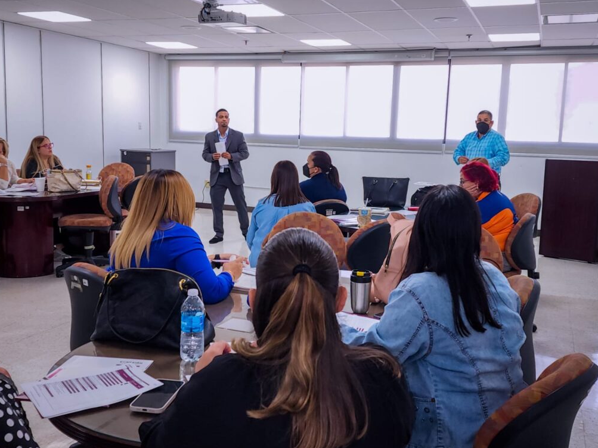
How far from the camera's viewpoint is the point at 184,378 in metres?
1.70

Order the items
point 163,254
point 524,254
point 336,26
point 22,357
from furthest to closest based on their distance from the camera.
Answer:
point 336,26
point 524,254
point 22,357
point 163,254

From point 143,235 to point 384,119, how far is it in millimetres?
8053

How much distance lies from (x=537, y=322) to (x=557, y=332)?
0.28m

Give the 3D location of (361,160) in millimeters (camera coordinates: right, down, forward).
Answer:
(1066, -1082, 10032)

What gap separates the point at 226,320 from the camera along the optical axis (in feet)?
7.34

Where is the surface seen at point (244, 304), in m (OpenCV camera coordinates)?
(-0.23, 0.33, 2.45)

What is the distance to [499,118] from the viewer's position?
9.18 m

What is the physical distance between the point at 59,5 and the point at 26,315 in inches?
148

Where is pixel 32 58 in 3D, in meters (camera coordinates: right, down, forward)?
(-3.82, -2.38, 8.37)

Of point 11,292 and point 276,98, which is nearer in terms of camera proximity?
point 11,292

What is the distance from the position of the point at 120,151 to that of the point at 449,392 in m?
9.53

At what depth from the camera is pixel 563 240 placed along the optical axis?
7.34 meters

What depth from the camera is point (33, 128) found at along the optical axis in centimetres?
851

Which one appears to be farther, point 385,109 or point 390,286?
point 385,109

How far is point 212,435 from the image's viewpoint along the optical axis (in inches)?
42.0

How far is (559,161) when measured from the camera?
727 centimetres

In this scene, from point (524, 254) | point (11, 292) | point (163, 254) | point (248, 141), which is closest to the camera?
point (163, 254)

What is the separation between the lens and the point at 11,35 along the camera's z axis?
315 inches

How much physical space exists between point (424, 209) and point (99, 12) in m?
6.36

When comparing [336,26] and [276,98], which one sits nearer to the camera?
[336,26]

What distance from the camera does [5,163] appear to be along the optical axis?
644 centimetres

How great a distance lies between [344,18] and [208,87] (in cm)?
478
